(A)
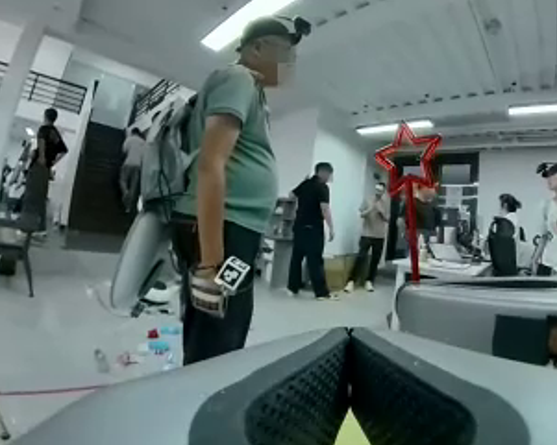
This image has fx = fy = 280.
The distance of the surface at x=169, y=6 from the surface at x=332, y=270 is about 13.1 feet.
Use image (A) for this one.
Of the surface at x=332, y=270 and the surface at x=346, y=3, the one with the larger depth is the surface at x=332, y=270.
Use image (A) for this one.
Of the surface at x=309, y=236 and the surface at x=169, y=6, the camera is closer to the surface at x=169, y=6.
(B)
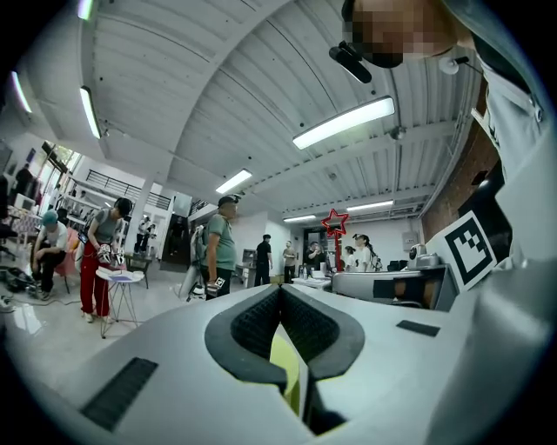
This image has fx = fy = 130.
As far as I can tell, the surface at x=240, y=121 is 5.6 feet from the camera.
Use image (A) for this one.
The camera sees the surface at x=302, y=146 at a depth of 14.3 feet.
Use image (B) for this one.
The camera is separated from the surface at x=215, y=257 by 4.1 feet.
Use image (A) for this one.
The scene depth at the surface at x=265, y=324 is 9.1 feet.
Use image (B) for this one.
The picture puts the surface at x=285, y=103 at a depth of 4.6 feet.
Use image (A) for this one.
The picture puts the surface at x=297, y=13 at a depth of 7.7 feet.
